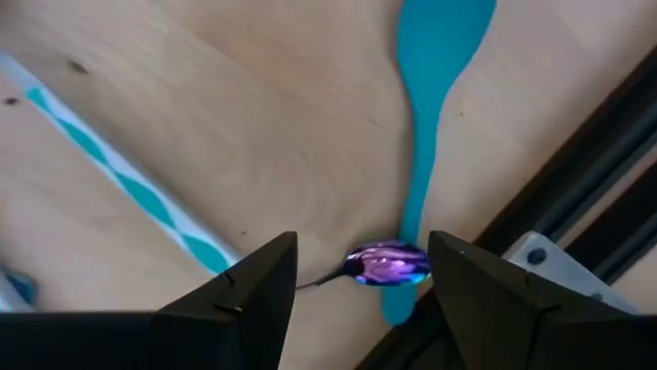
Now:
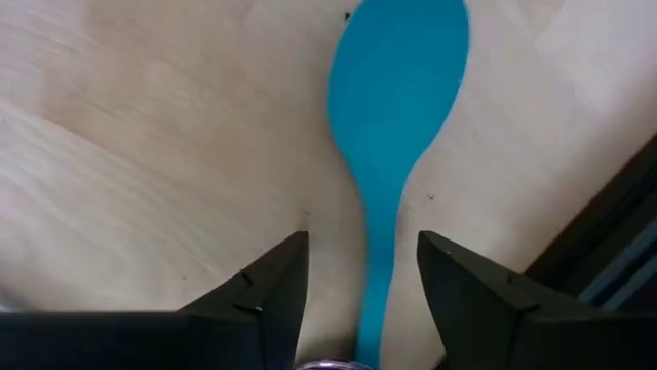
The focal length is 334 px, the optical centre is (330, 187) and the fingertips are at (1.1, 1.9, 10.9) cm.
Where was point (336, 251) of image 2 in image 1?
[389, 156]
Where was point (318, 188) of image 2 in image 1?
[381, 101]
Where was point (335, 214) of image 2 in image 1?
[391, 123]
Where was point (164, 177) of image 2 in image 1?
[273, 85]
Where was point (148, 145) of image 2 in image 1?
[264, 59]
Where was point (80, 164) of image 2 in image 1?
[218, 74]
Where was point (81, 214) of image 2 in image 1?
[214, 113]
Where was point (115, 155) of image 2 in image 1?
[242, 67]
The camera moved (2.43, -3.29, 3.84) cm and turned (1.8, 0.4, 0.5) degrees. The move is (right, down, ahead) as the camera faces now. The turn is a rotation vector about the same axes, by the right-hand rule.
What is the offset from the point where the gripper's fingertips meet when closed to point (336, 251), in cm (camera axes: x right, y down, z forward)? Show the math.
In image 1: (389, 156)
Lens distortion: small
Corrected for the turn = (389, 156) rotated by (-1.8, -0.4, -0.5) degrees = (386, 166)
Shift in y = 166 - 251 = -85 px
Pixels from centre = 166 - 187 = -21 px
Depth = (focal length * move down - pixels from centre * move ahead) / shift = (334 * (-3.29) - (-21) * 3.84) / (-85) = (-1098.86 - (-80.64)) / (-85) = -1018.22 / (-85) = 12.0 cm
Right of the camera = (x - centre x) * depth / focal length = (336 - 330) * 12.0 / 334 = 0.2 cm
Down from the camera = (y - centre y) * depth / focal length = (251 - 187) * 12.0 / 334 = 2.3 cm
Offset = (right, down, depth) - fingertips = (0.2, 2.3, 12.0) - (1.1, 1.9, 10.9) = (-0.9, 0.4, 1.1) cm
Between the fingers? maybe
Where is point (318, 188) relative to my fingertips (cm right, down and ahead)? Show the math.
In image 1: (381, 101)
Lens distortion: small
Corrected for the turn = (381, 101) rotated by (-1.8, -0.4, -0.5) degrees = (378, 112)
Shift in y = 112 - 188 = -76 px
Pixels from centre = 112 - 187 = -75 px
Depth = (focal length * move down - pixels from centre * move ahead) / shift = (334 * (-3.29) - (-75) * 3.84) / (-76) = (-1098.86 - (-288)) / (-76) = -810.86 / (-76) = 10.7 cm
Right of the camera = (x - centre x) * depth / focal length = (318 - 330) * 10.7 / 334 = -0.4 cm
Down from the camera = (y - centre y) * depth / focal length = (188 - 187) * 10.7 / 334 = 0.0 cm
Offset = (right, down, depth) - fingertips = (-0.4, 0.0, 10.7) - (1.1, 1.9, 10.9) = (-1.5, -1.9, -0.2) cm
Between the fingers? maybe
